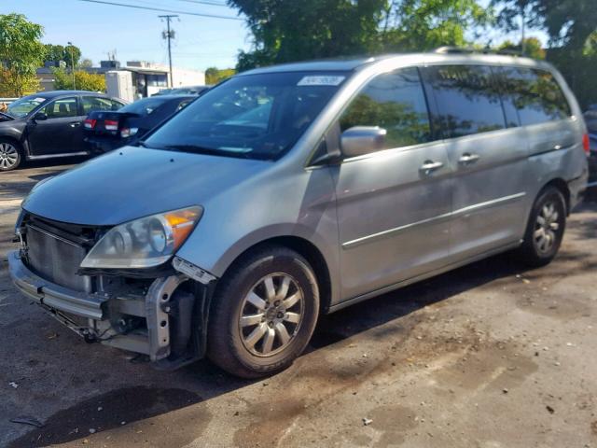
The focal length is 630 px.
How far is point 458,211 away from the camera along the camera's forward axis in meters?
4.68

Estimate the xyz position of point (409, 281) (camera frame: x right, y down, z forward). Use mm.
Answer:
(801, 412, 4512)

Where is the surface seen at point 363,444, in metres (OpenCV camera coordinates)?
(0.32, 1.07, 3.05)

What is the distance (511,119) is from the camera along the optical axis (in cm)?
529

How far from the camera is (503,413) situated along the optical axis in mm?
3338

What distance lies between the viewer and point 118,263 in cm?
327

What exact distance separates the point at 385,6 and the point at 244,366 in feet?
34.6

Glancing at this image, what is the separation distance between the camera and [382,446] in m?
3.04

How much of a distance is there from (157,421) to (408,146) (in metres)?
2.44

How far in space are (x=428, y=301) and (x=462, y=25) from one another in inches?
405

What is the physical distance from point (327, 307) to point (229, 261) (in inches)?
36.6

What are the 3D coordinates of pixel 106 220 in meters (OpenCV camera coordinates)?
(-1.01, -0.02, 3.32)

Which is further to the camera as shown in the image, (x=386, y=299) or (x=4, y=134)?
(x=4, y=134)

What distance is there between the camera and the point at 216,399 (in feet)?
11.5

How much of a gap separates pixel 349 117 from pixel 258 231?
1.10 m

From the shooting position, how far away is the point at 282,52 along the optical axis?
1272cm

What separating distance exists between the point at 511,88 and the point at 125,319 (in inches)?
153

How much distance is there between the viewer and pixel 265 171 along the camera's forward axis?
3637 mm

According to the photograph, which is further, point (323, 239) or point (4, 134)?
point (4, 134)

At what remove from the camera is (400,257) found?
4340 millimetres

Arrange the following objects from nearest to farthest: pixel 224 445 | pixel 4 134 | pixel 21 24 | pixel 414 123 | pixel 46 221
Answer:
pixel 224 445
pixel 46 221
pixel 414 123
pixel 4 134
pixel 21 24

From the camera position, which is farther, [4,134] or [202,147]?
[4,134]

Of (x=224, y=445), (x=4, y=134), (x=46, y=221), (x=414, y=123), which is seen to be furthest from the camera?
(x=4, y=134)
